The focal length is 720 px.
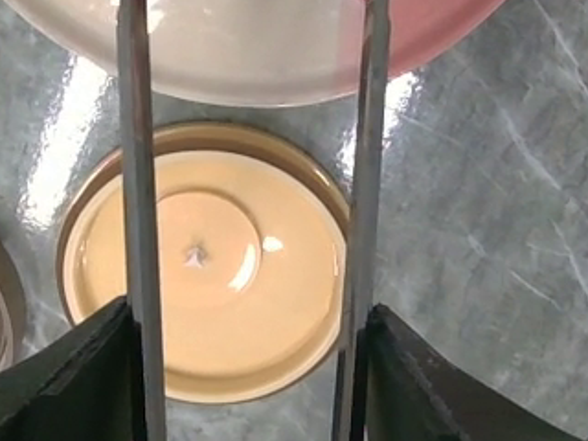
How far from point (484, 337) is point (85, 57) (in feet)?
0.616

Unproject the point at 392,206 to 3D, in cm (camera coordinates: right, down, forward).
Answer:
(3.7, -0.5, 26.9)

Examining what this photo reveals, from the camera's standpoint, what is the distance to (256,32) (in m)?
0.233

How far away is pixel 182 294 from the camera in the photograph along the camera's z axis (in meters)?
0.269

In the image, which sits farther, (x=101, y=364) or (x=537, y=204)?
(x=537, y=204)

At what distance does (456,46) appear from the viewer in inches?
9.70

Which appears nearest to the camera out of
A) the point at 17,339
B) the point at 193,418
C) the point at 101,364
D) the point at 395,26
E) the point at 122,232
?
the point at 101,364

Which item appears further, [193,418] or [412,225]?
[193,418]

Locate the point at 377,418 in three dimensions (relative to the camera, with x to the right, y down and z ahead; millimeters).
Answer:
(14, 33, 121)

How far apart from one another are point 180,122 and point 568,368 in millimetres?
190

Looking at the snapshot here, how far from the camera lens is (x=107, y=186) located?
249 millimetres

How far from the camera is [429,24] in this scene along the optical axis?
23.4 cm

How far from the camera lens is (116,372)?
0.120 m

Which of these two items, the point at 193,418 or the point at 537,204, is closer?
the point at 537,204

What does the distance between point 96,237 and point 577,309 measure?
0.191m

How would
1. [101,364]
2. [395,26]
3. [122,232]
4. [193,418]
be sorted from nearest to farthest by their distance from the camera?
[101,364]
[395,26]
[122,232]
[193,418]

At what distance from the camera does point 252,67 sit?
237 mm

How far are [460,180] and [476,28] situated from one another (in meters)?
0.055

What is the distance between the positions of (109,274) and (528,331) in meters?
0.169

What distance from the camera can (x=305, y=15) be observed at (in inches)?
9.15

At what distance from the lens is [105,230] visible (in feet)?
0.844

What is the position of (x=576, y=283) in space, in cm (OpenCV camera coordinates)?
(11.2, 2.5, 28.7)
